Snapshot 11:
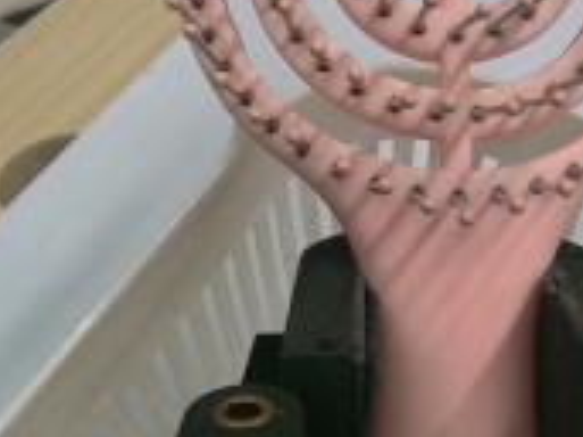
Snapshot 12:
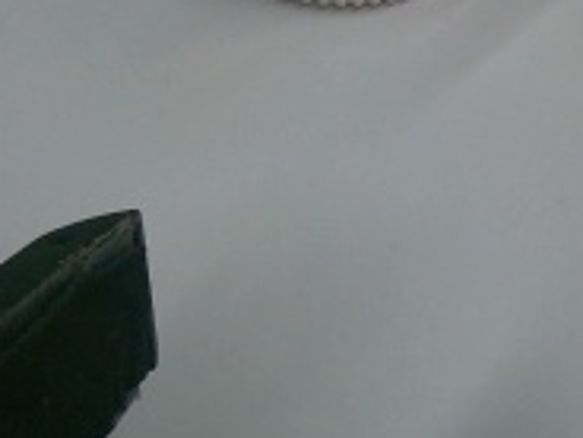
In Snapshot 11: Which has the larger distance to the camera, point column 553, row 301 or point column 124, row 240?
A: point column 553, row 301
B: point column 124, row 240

B: point column 124, row 240

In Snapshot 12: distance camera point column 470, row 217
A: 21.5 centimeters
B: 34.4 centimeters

A: 21.5 centimeters

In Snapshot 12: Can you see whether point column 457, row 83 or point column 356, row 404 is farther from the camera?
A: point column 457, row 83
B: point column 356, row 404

A: point column 457, row 83

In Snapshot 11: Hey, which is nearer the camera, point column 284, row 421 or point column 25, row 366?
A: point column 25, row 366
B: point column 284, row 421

B: point column 284, row 421

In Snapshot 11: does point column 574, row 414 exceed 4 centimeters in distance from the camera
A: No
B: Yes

B: Yes

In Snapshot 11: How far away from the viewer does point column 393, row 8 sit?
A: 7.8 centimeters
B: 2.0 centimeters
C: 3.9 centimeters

A: 7.8 centimeters

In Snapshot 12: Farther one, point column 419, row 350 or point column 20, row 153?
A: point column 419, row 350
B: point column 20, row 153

B: point column 20, row 153

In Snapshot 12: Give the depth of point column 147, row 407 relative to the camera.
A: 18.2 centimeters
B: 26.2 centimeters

A: 18.2 centimeters

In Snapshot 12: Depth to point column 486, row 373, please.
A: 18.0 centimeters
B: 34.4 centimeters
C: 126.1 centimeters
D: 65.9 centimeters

A: 18.0 centimeters

